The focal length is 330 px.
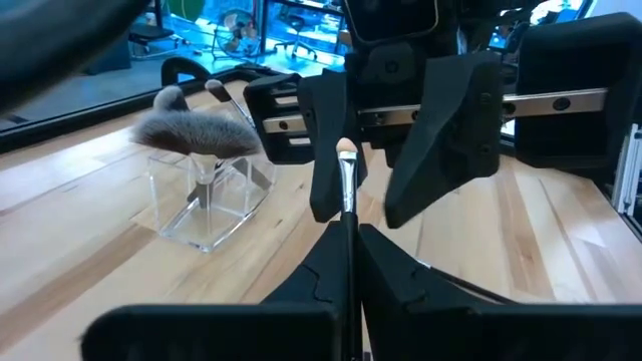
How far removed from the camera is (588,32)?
0.430 feet

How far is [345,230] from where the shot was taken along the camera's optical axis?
0.326 ft

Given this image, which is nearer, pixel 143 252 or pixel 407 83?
pixel 407 83

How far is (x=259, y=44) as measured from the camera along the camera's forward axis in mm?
4026

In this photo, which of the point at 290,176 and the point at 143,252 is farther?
the point at 290,176

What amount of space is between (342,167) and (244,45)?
14.154 feet

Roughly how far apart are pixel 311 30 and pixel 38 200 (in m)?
4.200

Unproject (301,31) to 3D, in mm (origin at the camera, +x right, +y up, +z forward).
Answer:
(-270, 1899, 4045)

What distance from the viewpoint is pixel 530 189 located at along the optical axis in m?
0.500

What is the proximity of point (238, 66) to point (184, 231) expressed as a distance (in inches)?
21.14

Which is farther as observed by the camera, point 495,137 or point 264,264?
point 264,264

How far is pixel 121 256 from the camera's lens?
0.870 feet

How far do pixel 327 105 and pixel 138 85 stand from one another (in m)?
3.279

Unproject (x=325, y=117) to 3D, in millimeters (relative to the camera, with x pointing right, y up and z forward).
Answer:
(1, 31, 153)

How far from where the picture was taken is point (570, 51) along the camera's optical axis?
0.136 m

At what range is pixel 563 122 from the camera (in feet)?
0.492

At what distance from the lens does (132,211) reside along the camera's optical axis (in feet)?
1.025

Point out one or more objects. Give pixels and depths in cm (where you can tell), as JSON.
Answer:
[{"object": "fluffy grey brush", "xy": [196, 132], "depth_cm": 20.3}, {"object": "clear tray", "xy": [209, 199]}, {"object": "slim makeup brush", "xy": [347, 186], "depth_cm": 11.5}]
